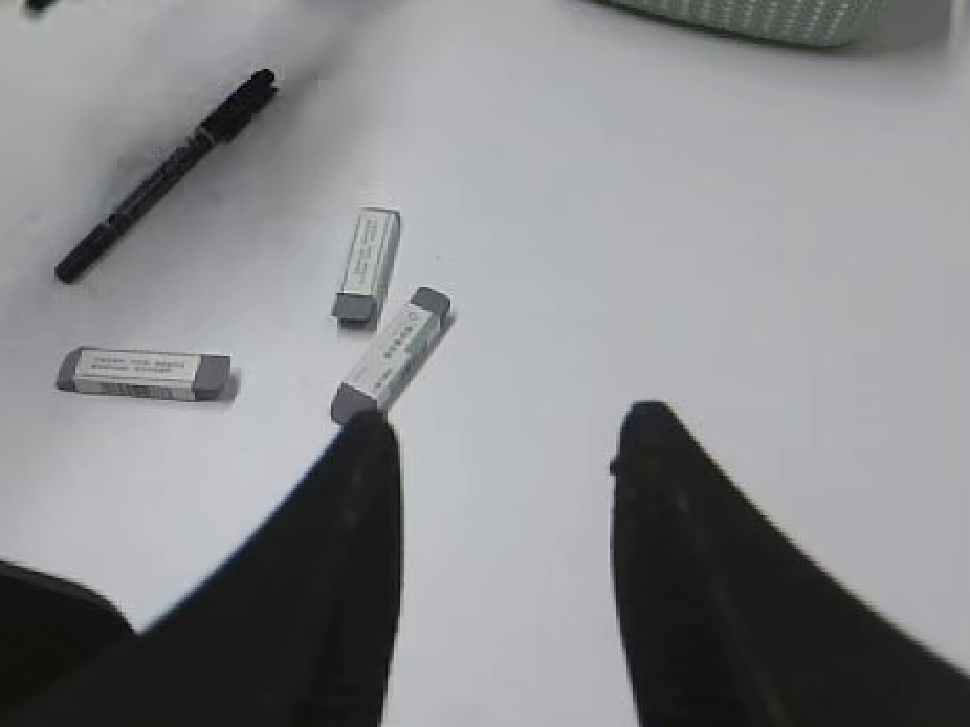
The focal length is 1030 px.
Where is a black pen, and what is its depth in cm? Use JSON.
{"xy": [256, 93], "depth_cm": 46.1}
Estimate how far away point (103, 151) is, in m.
0.444
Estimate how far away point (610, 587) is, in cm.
33.4
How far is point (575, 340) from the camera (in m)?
0.392
